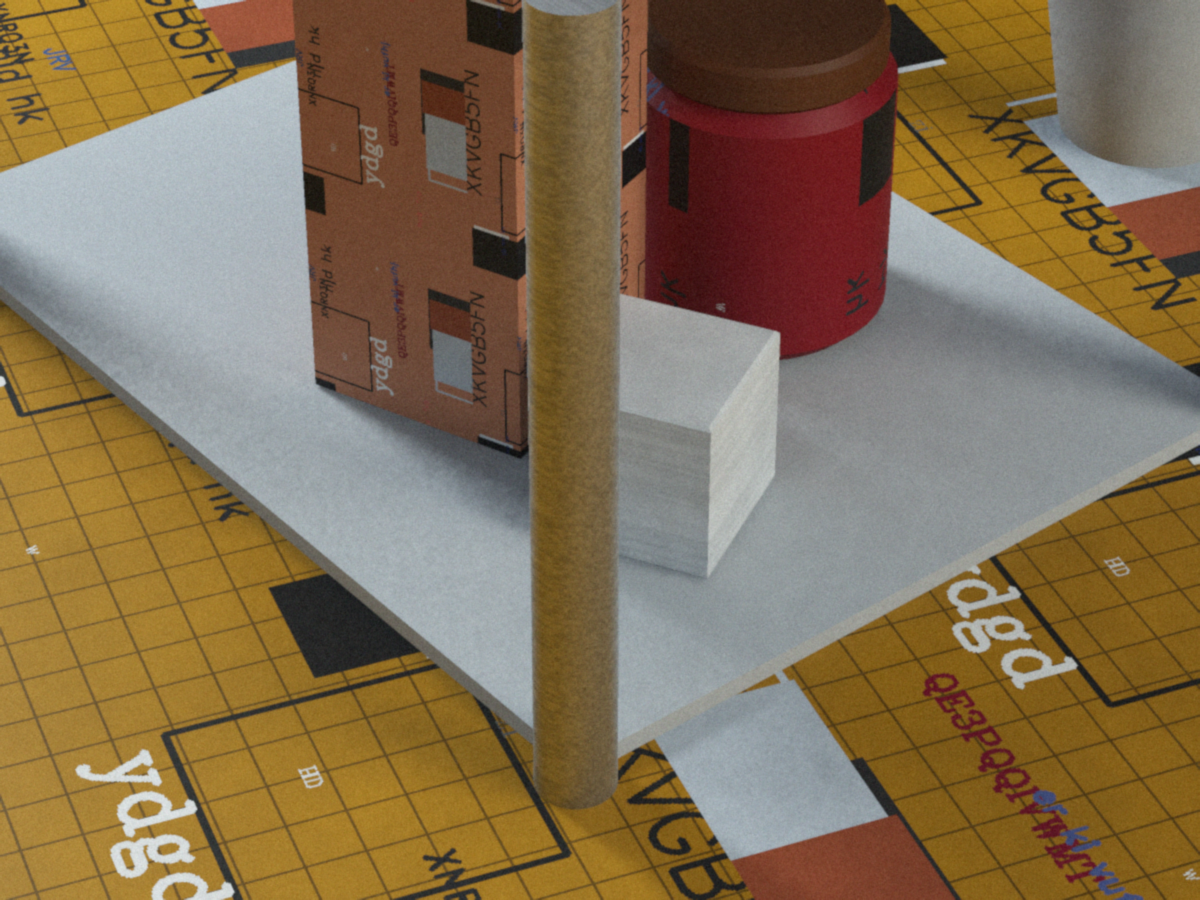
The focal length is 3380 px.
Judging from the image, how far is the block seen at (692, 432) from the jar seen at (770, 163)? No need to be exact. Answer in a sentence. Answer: The jar seen at (770, 163) lies at a distance from the block seen at (692, 432) of about 10 cm.
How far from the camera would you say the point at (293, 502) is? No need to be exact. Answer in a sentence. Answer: The estimated depth of the point at (293, 502) from the camera is 95 cm.
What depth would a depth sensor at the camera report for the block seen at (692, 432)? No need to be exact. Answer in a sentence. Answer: The picture puts the block seen at (692, 432) at a depth of 90 cm.
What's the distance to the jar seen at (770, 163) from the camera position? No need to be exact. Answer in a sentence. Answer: Measured from the camera, the jar seen at (770, 163) is 96 cm away.
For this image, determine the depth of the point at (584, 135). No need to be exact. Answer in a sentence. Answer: From the viewpoint of this photo, the point at (584, 135) is 74 cm away.
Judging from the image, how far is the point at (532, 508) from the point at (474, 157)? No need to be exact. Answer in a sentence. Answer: The distance of the point at (532, 508) from the point at (474, 157) is about 14 cm.
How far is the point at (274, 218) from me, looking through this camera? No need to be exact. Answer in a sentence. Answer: The distance from the camera to the point at (274, 218) comes out to 107 cm.
